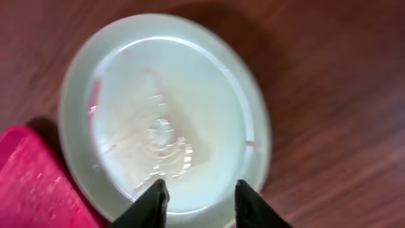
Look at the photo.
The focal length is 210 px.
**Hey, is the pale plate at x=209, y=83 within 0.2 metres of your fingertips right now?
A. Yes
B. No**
A

